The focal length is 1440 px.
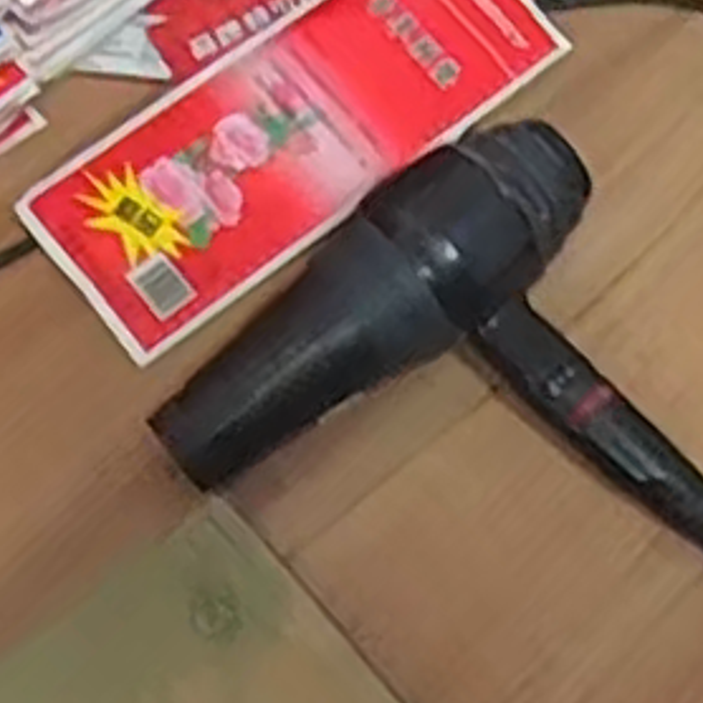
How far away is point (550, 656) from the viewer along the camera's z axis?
660 millimetres

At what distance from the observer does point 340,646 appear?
21.11 inches

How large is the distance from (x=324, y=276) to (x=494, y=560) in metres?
0.154

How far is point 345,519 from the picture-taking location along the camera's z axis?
68.8cm

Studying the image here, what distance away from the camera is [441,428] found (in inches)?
27.99

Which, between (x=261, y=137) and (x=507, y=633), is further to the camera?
(x=261, y=137)

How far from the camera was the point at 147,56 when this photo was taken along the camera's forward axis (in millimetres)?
826

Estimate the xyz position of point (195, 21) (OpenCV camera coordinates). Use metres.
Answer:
(-0.091, -0.193, 0.835)

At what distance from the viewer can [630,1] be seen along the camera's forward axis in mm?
829

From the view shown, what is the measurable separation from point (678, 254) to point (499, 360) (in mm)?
123

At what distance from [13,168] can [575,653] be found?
39.4 cm

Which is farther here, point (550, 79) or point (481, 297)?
point (550, 79)

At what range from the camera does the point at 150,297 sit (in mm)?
745

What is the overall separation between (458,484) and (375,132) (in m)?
0.207

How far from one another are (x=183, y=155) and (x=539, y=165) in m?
0.201

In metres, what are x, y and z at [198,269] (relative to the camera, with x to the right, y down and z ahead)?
(-0.080, -0.043, 0.752)

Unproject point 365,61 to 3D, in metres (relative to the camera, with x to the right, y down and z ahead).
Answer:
(0.008, -0.162, 0.798)

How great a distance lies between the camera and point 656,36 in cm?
81.7

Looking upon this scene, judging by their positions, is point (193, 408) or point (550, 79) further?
point (550, 79)

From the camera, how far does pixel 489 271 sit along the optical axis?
67.6 centimetres

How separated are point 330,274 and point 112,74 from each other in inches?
8.80
